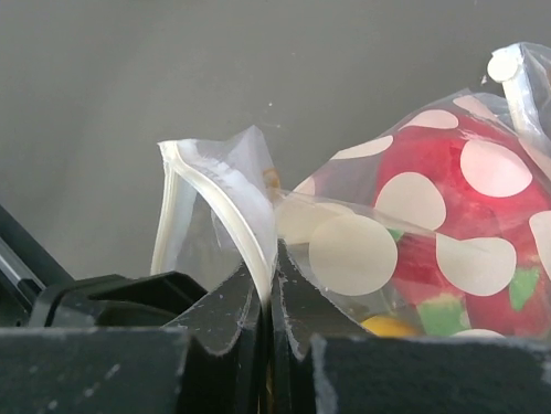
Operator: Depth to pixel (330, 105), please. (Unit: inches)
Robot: Close to 12.8 inches.
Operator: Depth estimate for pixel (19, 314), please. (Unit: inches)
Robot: 16.4 inches.
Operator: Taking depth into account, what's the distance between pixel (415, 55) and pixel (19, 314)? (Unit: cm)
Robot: That's roughly 42.0 centimeters.
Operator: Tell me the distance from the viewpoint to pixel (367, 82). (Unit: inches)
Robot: Depth: 12.4 inches.
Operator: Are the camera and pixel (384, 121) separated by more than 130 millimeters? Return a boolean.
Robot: True
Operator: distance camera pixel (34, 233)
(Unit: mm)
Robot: Somewhere near 444 millimeters.
